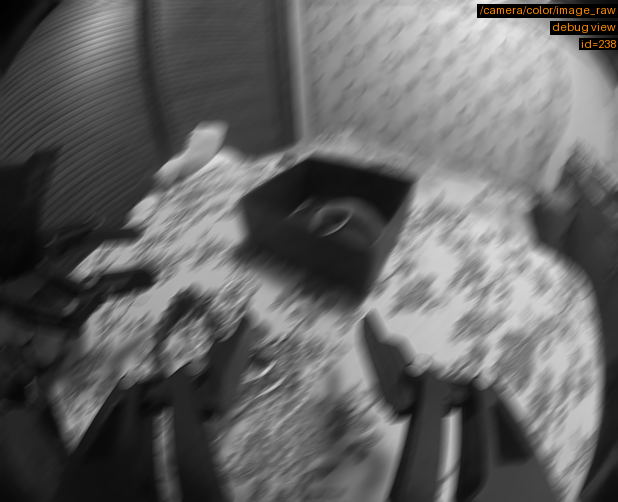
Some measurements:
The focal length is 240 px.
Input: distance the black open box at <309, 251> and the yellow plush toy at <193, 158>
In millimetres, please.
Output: 572
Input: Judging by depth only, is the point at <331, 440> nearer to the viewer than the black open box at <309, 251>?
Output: yes
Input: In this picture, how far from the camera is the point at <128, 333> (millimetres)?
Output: 168
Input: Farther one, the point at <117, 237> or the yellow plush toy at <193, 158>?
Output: yellow plush toy at <193, 158>
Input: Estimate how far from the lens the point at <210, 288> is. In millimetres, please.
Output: 203
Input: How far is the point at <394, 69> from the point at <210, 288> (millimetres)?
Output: 2076
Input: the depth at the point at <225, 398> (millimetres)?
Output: 66
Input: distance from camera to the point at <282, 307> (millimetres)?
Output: 187
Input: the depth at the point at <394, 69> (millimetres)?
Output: 1343
